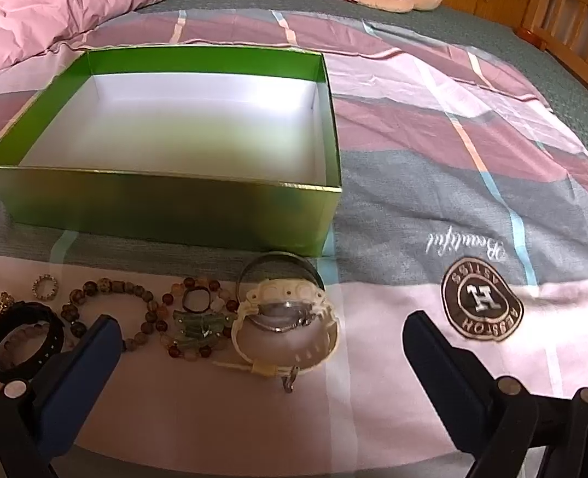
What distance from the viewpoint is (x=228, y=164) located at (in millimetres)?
299

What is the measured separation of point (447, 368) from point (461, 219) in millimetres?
251

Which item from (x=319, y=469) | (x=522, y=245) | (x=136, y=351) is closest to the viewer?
(x=319, y=469)

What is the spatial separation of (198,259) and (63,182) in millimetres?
113

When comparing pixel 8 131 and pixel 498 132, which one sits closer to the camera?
pixel 8 131

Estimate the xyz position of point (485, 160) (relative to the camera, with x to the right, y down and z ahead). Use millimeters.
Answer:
(241, -93, 363)

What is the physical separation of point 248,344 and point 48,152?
0.876 feet

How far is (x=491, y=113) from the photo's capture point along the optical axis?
1.321ft

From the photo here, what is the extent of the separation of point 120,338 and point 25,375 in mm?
130

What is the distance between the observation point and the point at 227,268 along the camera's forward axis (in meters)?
0.24

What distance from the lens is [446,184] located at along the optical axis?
315 mm

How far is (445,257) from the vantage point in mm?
266

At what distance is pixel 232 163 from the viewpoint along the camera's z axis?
0.983 feet

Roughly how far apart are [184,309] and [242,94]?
24.9cm

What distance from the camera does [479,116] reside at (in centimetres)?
41.7

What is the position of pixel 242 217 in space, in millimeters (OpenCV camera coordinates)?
(-33, -14, 216)

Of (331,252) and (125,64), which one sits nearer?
(331,252)

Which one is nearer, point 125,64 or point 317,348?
point 317,348

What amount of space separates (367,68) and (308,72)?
0.627ft

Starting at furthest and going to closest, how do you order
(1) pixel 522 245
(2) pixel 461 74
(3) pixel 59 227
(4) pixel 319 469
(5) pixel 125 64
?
(2) pixel 461 74, (5) pixel 125 64, (1) pixel 522 245, (3) pixel 59 227, (4) pixel 319 469

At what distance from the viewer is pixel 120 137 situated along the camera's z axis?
1.002ft

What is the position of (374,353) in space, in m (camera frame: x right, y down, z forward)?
(0.055, 0.077, 0.213)

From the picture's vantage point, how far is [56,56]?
434 mm
